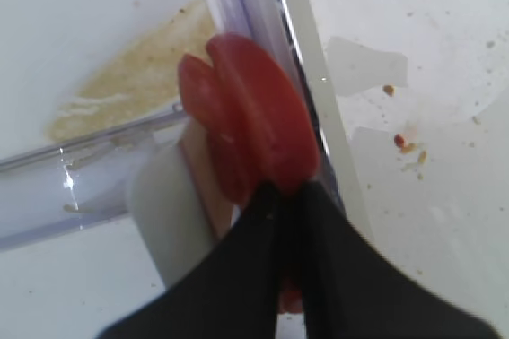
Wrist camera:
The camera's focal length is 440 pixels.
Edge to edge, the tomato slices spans 2.9 cm.
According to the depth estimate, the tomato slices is 11.9 cm from the camera.
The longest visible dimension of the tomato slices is 4.8 cm.
